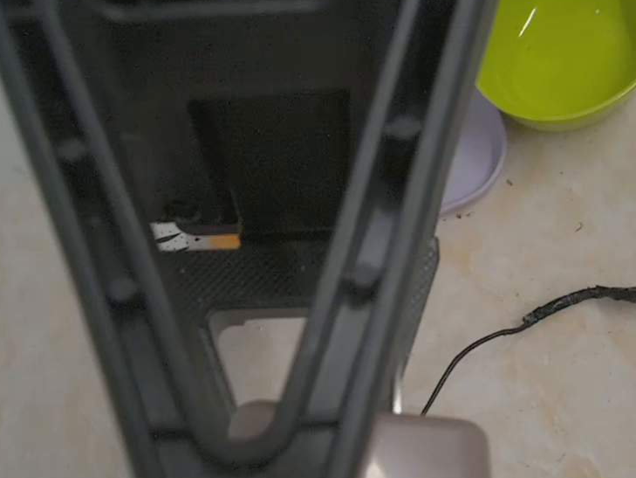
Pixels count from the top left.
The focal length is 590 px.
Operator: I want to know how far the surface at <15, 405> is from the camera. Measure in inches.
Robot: Looks like 20.2 inches.
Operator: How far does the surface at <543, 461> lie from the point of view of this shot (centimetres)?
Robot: It's roughly 33.0 centimetres from the lens.
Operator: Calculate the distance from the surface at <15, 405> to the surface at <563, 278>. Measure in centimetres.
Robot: That's roughly 46.4 centimetres.
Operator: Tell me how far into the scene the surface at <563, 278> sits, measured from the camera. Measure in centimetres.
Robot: Around 35.1 centimetres.
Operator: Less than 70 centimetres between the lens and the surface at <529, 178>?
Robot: Yes
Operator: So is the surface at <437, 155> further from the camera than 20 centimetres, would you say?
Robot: No
